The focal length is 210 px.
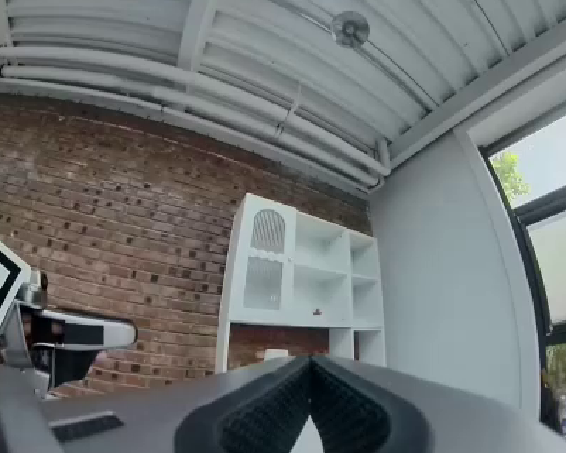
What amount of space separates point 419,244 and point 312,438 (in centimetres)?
149.7

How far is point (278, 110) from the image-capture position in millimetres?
1402

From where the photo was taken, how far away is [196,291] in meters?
1.167

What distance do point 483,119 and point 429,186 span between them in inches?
28.55

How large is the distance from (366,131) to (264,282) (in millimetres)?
1751

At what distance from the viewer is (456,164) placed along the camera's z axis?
4.433 feet

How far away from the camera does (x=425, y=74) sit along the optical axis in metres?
1.302

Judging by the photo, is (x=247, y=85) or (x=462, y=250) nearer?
(x=462, y=250)

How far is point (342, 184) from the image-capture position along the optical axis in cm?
210.1

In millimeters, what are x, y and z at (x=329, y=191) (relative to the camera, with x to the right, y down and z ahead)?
(444, -346, 2020)

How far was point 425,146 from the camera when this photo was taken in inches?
66.08

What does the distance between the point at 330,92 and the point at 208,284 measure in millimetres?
1721

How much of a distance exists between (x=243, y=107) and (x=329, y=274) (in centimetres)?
137.9

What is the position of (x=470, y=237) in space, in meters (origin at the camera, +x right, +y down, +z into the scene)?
(1.256, 0.048, 1.116)

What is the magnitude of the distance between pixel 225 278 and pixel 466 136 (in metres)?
2.062

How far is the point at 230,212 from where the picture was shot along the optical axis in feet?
4.832

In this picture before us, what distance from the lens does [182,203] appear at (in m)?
1.349

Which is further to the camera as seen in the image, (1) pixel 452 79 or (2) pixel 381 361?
(1) pixel 452 79

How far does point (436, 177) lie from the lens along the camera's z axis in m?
1.497

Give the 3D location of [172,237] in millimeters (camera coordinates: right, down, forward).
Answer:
(-665, 59, 1236)
